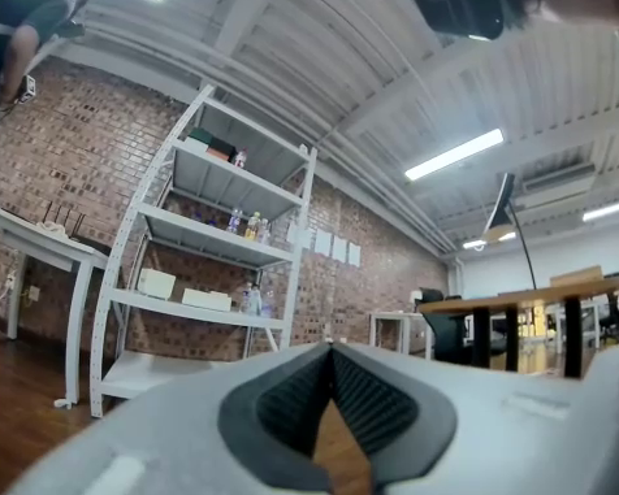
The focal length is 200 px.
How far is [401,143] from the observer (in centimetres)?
218.4

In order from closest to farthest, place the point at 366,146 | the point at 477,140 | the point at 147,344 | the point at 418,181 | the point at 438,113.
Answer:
the point at 147,344
the point at 477,140
the point at 438,113
the point at 366,146
the point at 418,181

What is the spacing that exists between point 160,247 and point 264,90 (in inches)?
70.76

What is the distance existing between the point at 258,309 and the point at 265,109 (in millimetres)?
1875

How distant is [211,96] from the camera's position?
5.131 ft

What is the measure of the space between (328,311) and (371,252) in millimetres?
1053

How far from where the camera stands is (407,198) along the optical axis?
2580 millimetres

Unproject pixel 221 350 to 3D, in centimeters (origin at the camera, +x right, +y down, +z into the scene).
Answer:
(-65.3, 75.8, 129.4)

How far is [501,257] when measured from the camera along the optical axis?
331.7 centimetres

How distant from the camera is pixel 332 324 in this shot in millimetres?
1958

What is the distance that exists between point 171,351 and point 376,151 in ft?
9.83

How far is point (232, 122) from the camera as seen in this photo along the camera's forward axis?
1168 millimetres

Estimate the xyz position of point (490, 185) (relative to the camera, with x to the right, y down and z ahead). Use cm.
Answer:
(286.5, -99.8, 233.1)

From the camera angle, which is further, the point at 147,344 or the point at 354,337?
the point at 354,337

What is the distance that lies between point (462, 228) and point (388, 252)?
2.11 m

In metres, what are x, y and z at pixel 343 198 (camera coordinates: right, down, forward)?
(0.442, -0.640, 2.459)

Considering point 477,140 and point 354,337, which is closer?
point 477,140

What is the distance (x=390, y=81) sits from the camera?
1.52 m

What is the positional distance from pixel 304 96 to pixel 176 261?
206.2 centimetres

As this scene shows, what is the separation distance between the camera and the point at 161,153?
809mm

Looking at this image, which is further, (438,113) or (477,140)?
(438,113)

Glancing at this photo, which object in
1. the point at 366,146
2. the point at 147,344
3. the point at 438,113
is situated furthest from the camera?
the point at 366,146

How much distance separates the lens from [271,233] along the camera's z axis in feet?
5.74
